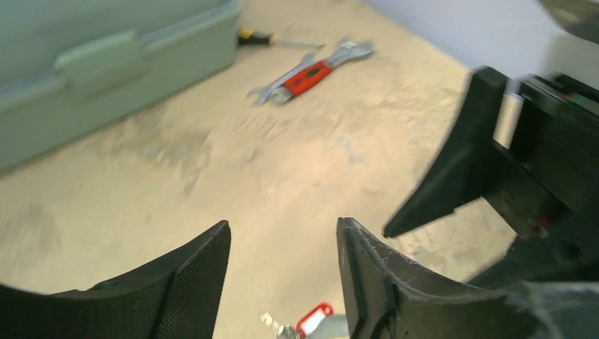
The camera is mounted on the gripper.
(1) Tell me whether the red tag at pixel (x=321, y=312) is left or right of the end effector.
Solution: From what I can see, right.
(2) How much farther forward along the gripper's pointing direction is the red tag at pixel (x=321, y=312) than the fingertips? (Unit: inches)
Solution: The red tag at pixel (x=321, y=312): 1.3 inches.
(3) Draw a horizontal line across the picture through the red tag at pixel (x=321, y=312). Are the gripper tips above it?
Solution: Yes.
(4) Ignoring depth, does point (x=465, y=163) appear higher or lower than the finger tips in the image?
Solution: In the image, point (x=465, y=163) appears higher than the finger tips.
